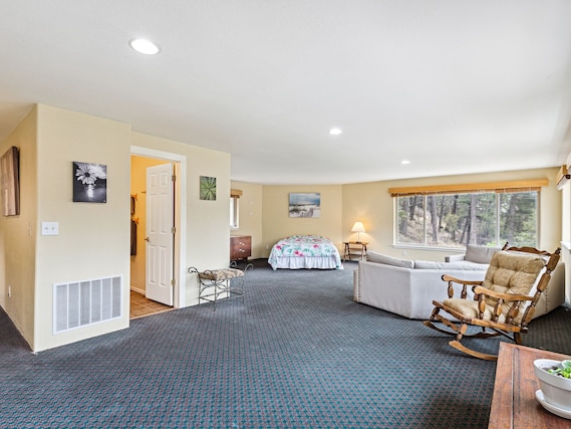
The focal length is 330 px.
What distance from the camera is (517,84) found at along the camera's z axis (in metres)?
2.51

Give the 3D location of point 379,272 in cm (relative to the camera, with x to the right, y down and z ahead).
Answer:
(128, 79, 447)

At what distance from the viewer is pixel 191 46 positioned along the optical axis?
1.92m

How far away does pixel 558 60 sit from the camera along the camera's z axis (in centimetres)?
213

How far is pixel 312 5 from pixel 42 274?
10.4 ft

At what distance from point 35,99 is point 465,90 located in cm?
363

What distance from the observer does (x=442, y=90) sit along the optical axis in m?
2.63

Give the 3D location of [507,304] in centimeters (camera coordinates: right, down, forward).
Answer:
(214, 87, 321)

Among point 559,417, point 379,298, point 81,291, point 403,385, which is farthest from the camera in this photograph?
point 379,298

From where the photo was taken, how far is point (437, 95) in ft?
8.99

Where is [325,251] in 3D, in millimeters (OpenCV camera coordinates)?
(944, 882, 7763)

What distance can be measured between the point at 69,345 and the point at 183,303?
1.49 m

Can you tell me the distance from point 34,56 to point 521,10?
278 cm

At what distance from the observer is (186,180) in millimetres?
4421

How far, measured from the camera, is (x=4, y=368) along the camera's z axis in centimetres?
261

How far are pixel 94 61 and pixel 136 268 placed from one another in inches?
152

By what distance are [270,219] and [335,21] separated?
27.5 feet

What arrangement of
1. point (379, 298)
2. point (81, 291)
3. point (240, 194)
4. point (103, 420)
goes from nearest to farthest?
point (103, 420) < point (81, 291) < point (379, 298) < point (240, 194)

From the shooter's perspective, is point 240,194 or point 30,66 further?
point 240,194

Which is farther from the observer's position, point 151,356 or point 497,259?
point 497,259

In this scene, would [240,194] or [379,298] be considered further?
[240,194]

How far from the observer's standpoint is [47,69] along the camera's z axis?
2.21m

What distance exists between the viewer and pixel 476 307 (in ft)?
10.5
